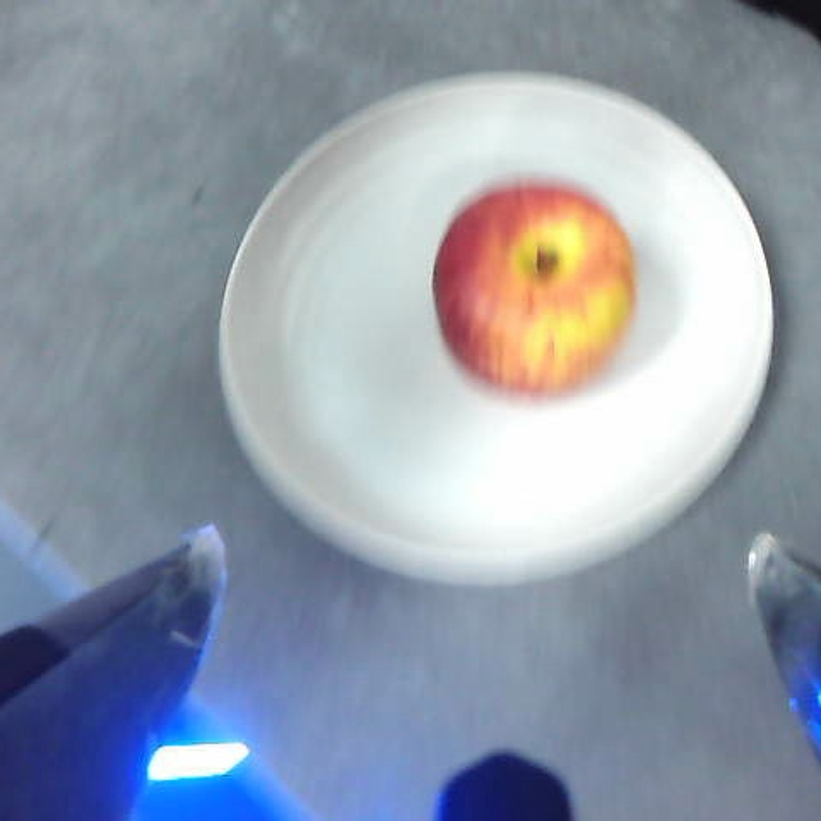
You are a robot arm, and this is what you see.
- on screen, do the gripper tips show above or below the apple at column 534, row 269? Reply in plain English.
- The gripper tips appear below the apple at column 534, row 269 in the image.
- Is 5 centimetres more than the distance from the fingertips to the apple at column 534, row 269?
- no
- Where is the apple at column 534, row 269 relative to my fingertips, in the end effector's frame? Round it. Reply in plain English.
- The hand-frame displacement from the fingertips to the apple at column 534, row 269 is 0.01 metres to the right, 0.03 metres up and 0.12 metres forward.
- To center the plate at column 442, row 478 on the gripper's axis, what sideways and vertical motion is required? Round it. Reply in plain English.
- To center the plate at column 442, row 478 on the tool axis, the gripper moves 0.02 metres to the left and 0.06 metres down.
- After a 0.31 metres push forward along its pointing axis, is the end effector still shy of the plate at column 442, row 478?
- no
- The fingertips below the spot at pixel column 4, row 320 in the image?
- Yes.
